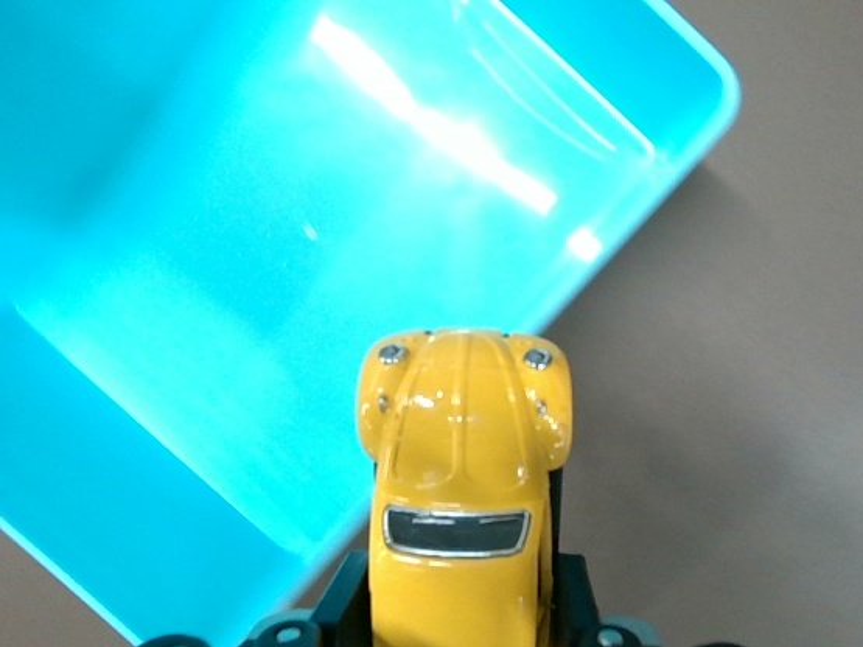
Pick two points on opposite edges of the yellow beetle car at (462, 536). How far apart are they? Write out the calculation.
Real span ≈ 4.1 cm
Endpoints: (370, 536), (555, 536)
Span in the image = 555 − 370 = 185 px
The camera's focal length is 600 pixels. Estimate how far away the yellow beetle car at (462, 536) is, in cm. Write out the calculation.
Depth = focal length × real span ÷ span in the image = 600 × 4.1 ÷ 185 = 13.3 cm
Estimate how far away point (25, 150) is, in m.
0.28
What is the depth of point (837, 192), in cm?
28.8
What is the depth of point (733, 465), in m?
0.32
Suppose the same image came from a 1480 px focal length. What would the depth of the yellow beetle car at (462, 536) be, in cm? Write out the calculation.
Depth = focal length × real span ÷ span in the image = 1480 × 4.1 ÷ 185 = 32.8 cm
